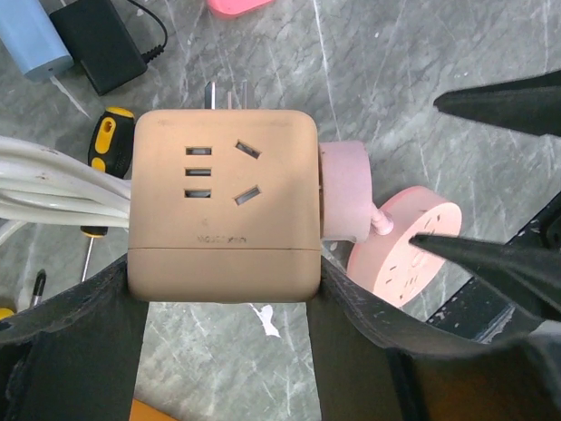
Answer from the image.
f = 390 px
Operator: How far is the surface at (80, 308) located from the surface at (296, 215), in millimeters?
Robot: About 61 mm.
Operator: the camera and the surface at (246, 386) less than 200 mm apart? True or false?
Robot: false
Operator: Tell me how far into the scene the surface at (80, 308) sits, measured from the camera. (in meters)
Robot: Looks like 0.085 m.
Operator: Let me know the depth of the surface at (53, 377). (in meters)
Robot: Estimated at 0.069 m.
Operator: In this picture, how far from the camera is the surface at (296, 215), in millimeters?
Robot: About 112 mm.
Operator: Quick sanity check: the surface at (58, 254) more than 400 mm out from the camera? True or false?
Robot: false
